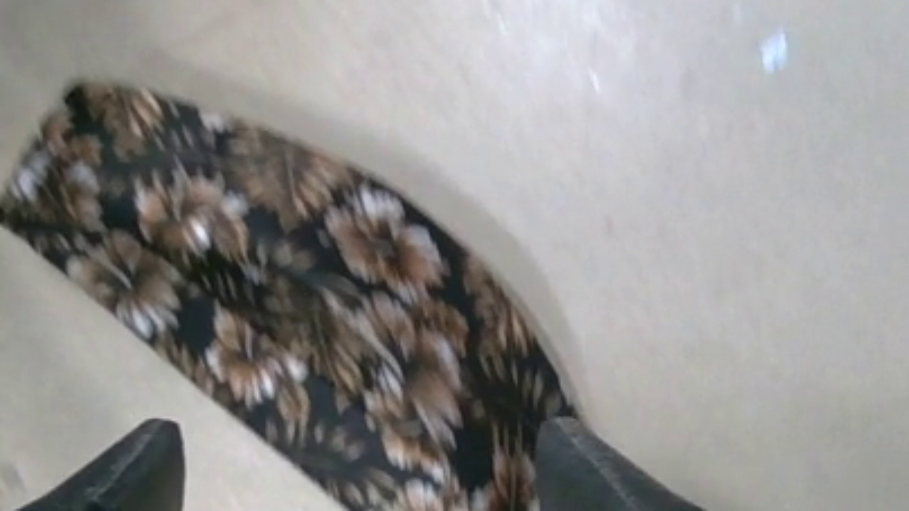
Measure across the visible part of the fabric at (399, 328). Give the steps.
True size ≈ 6.4 cm
Edge pixels: (285, 454), (469, 253)
Apparent size = √((469 - 285)² + (454 - 253)²) = 273 px
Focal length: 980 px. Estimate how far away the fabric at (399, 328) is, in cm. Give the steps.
Depth = focal length · true size / apparent size = 980 · 6.4 / 273 = 23.0 cm
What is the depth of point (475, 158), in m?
0.214
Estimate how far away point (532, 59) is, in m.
0.208
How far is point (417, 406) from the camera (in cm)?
21.7
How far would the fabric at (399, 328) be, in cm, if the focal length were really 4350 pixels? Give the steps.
Depth = focal length · true size / apparent size = 4350 · 6.4 / 273 = 102.0 cm
